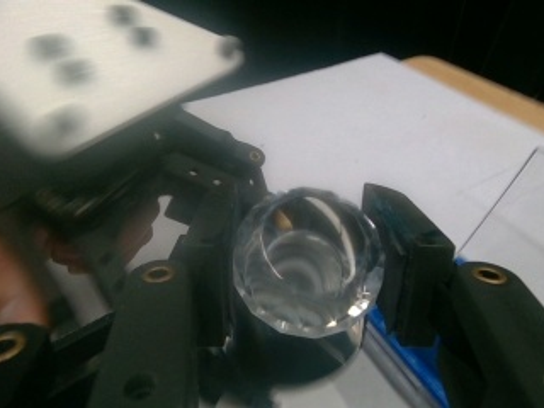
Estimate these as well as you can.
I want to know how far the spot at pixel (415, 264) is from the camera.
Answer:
7.6 cm
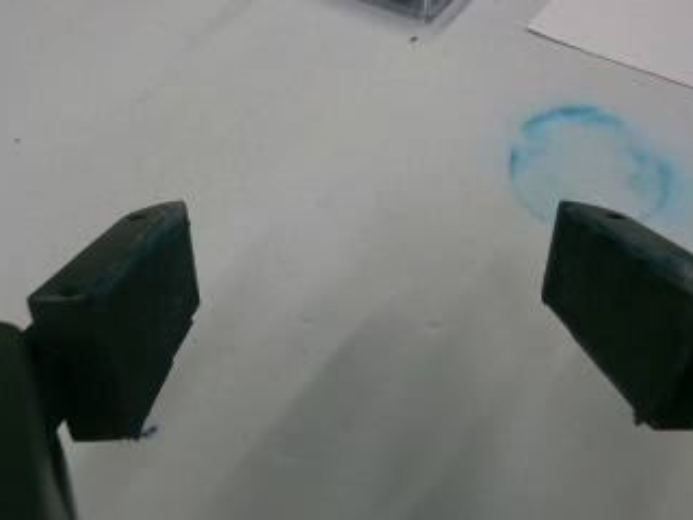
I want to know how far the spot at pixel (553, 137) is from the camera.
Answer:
15.1 cm
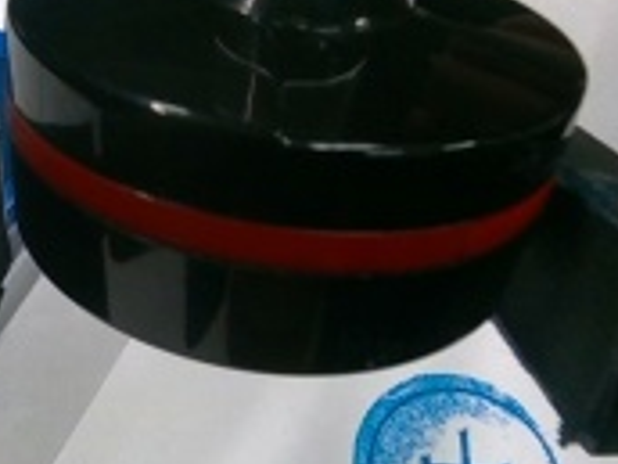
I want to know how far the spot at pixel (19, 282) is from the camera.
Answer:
18.7 cm
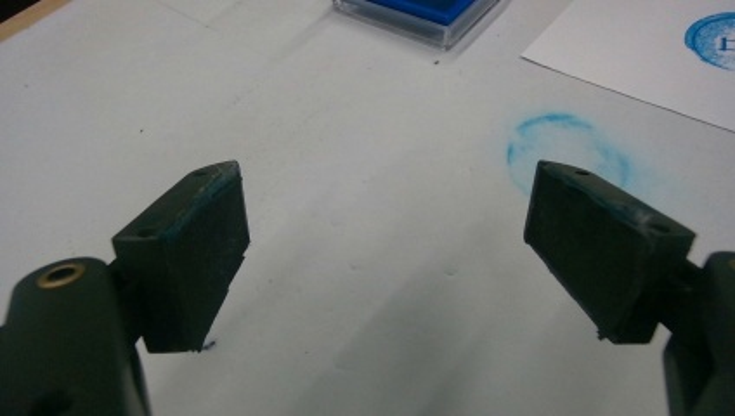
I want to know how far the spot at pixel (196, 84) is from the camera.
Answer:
22.4 cm
